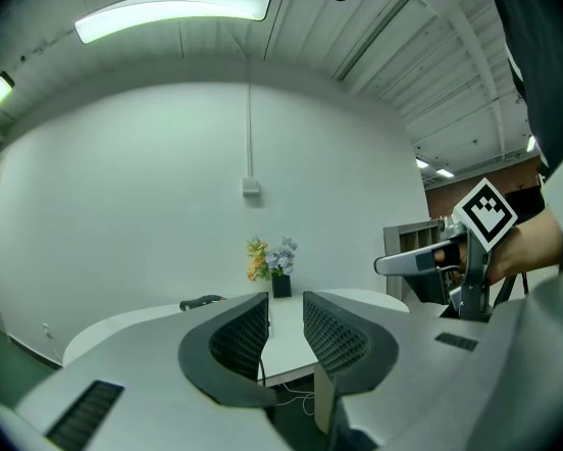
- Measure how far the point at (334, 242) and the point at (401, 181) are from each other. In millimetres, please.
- 1120 mm
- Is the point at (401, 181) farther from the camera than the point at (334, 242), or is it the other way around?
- The point at (401, 181)
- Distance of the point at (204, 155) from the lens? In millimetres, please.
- 826 mm
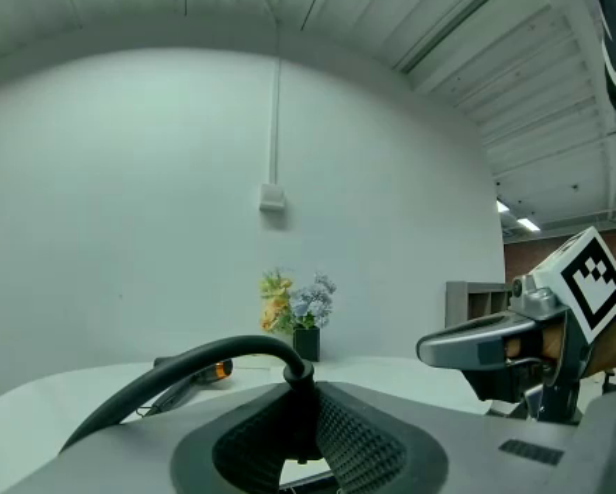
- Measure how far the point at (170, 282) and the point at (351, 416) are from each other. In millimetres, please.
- 798 mm
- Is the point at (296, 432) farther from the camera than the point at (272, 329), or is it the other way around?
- The point at (272, 329)
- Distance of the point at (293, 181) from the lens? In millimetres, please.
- 903 mm
